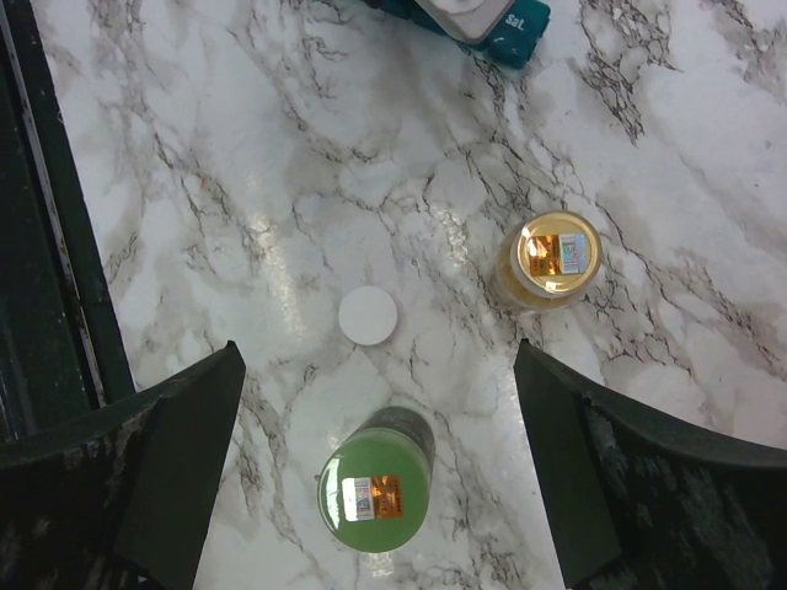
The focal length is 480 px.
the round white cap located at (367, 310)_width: 3.8 cm.
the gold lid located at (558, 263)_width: 4.0 cm.
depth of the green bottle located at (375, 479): 20.9 cm.
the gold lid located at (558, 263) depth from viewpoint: 21.9 cm.
